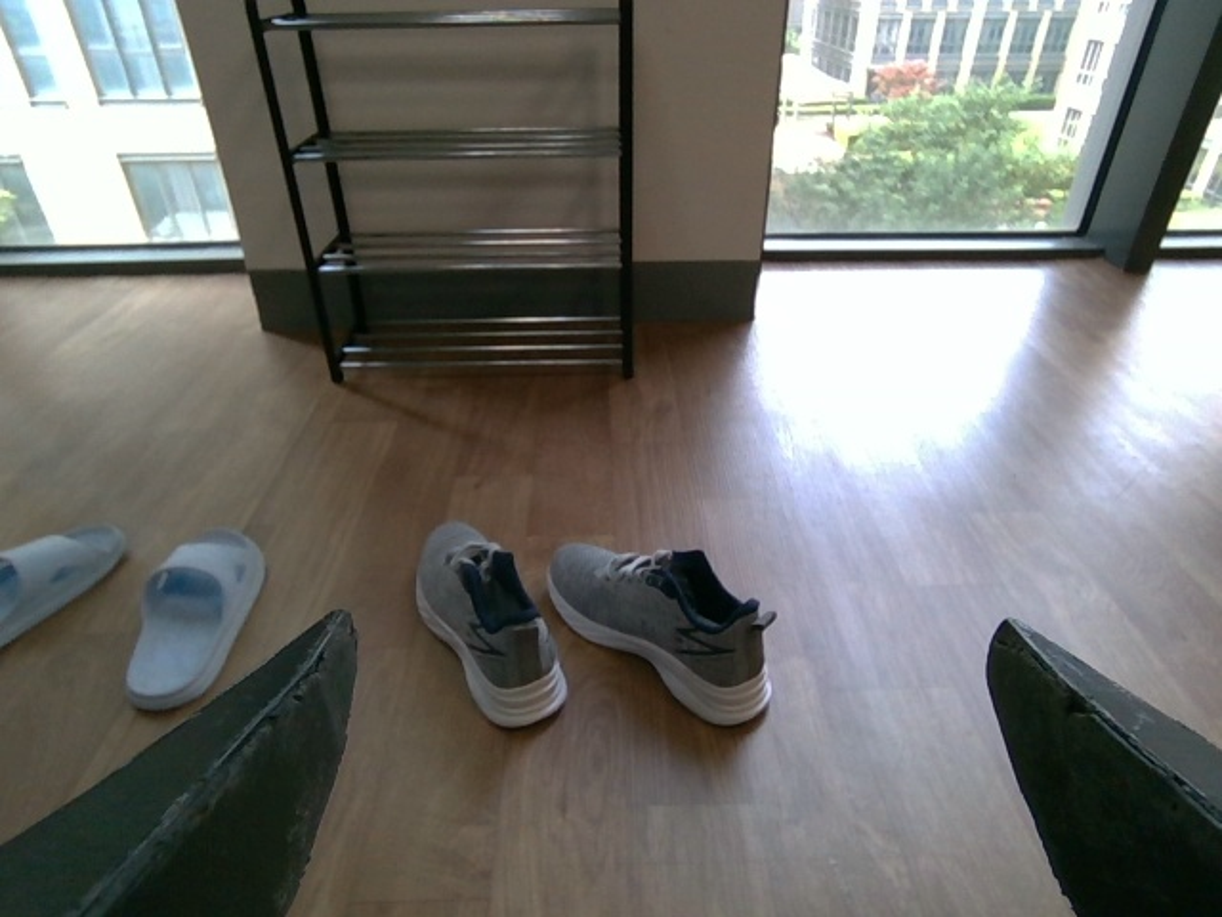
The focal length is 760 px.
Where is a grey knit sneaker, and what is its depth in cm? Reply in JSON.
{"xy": [659, 606], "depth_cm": 71.5}
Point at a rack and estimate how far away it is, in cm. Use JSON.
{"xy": [592, 335], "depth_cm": 144.2}
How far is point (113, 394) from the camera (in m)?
1.272
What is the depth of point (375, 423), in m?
1.179
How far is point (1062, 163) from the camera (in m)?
1.754
